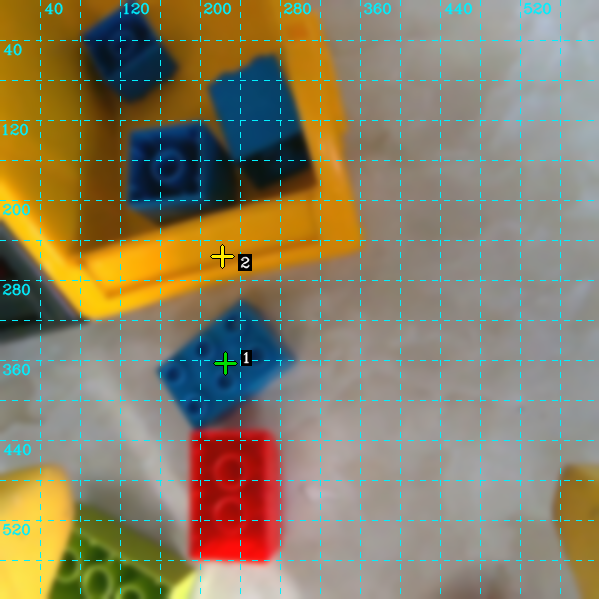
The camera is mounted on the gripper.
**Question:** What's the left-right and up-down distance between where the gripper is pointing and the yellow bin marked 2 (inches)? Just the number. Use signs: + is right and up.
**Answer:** (-1.3, +0.3)

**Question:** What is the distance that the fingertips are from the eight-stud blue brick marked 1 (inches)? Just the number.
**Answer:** 4.4

